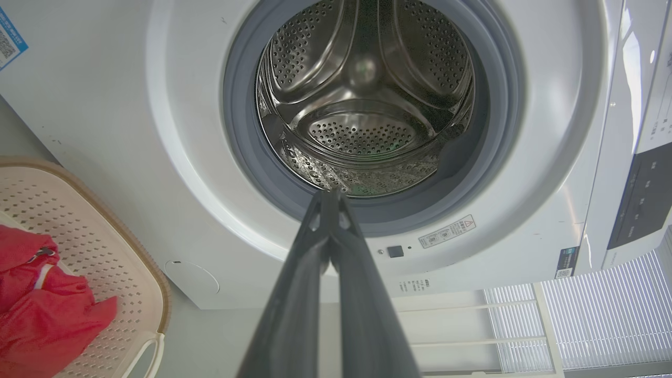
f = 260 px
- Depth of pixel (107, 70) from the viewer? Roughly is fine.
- Roughly 29 centimeters
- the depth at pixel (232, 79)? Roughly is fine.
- Roughly 30 centimeters
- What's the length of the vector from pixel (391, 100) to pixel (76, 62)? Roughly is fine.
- Roughly 59 centimeters
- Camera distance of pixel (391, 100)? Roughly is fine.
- Roughly 67 centimeters
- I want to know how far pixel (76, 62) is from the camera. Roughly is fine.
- Roughly 29 centimeters
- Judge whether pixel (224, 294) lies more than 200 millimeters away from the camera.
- Yes
